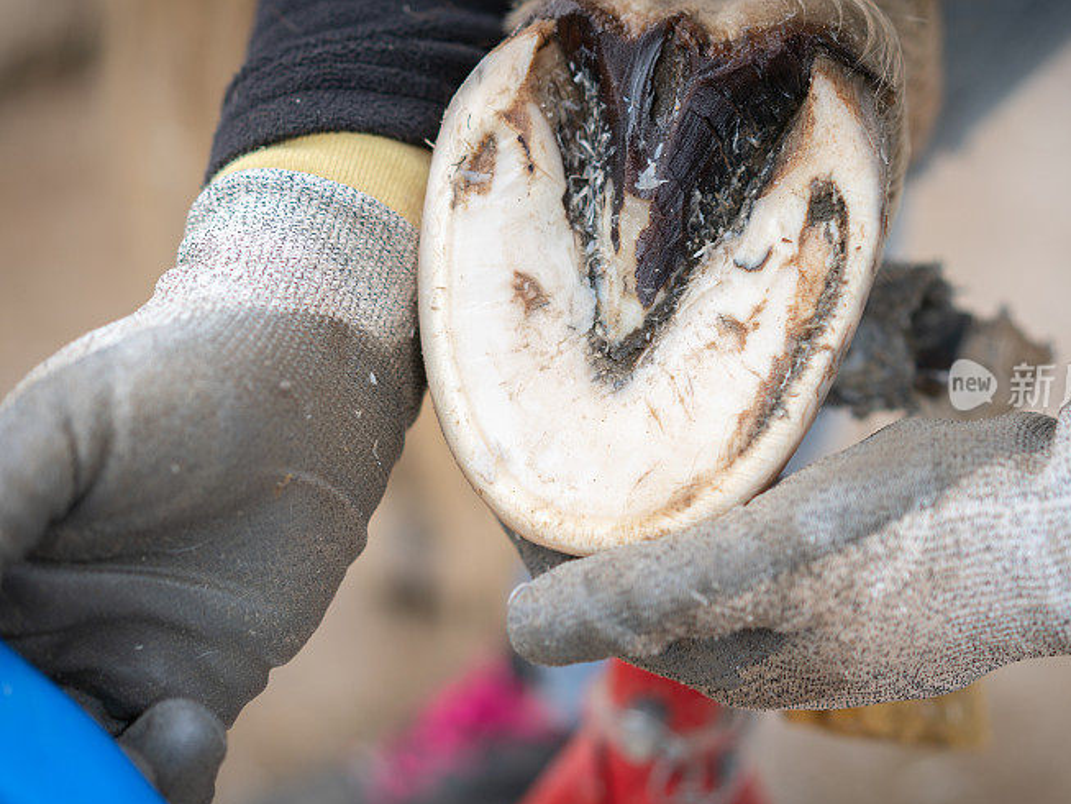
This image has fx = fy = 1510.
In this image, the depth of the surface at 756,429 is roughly four hundred seventy-nine millimetres.
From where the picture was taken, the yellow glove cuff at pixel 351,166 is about five hundred twenty-four millimetres away.
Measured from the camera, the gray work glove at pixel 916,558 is four hundred fifty-one millimetres away.
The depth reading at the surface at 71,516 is four hundred thirty-three millimetres.
